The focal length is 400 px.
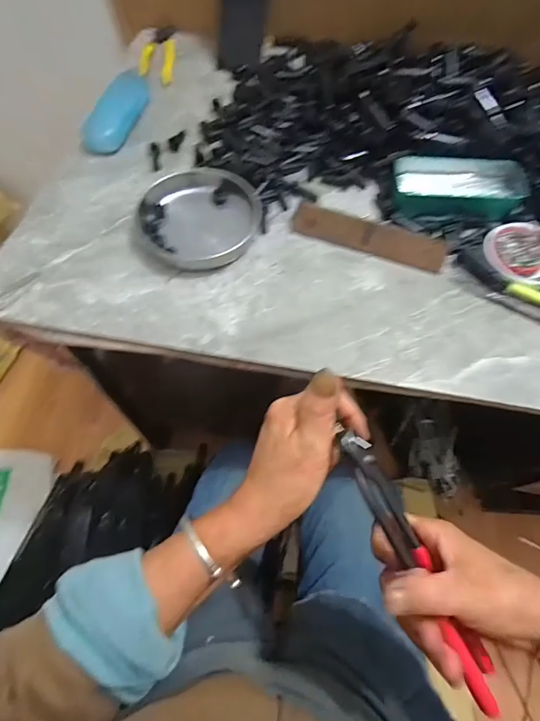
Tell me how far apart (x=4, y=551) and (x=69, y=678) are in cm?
98.2

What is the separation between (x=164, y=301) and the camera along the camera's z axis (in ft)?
1.411

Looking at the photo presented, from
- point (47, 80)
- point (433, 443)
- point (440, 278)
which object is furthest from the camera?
point (433, 443)

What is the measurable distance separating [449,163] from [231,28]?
0.432m

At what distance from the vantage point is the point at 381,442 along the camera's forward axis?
1.176m

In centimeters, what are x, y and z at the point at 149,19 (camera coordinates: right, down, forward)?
(-21.7, -61.4, 71.8)

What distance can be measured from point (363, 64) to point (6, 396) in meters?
1.248

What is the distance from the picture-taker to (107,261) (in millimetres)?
459

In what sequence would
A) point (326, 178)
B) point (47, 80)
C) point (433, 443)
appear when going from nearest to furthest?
point (326, 178) < point (47, 80) < point (433, 443)

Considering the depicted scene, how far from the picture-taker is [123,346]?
1.328ft

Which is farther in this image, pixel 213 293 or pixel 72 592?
pixel 213 293

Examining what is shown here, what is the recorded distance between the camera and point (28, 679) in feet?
0.757

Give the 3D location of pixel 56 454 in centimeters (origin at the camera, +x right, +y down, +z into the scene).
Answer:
(-67.0, 29.4, 125.1)

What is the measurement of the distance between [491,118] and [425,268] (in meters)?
0.245

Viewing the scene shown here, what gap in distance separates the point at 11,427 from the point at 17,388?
11.9cm

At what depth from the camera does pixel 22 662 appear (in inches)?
9.21

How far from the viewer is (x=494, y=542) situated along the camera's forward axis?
1125mm

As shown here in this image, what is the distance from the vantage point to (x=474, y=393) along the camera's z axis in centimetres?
39.2

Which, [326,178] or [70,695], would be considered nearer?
[70,695]

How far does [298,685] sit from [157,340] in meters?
0.352

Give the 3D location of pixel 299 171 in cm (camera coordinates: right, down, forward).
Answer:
(3.9, -24.8, 52.4)

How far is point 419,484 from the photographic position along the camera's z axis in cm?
110.5

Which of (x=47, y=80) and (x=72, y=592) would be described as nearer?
(x=72, y=592)
